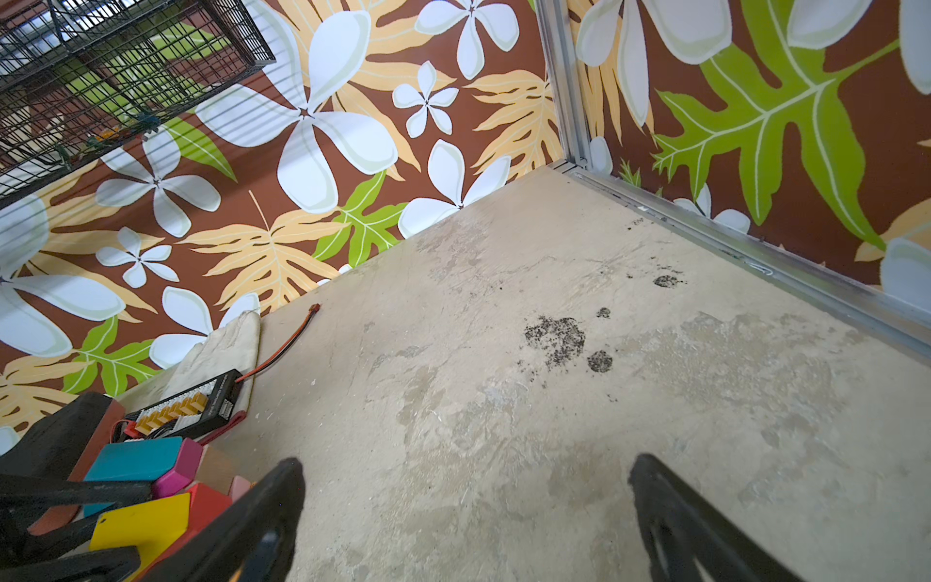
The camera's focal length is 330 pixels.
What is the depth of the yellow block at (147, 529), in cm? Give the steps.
True size ≈ 3.5 cm
Opposite edges: (126, 507), (165, 549)
Size in the image = √((165 − 126)² + (549 − 507)²) = 57 px
Depth = focal length × true size ÷ size in the image = 330 × 3.5 ÷ 57 = 20.3 cm
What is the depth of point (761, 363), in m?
0.209
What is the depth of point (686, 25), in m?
0.305
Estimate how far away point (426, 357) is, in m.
0.333
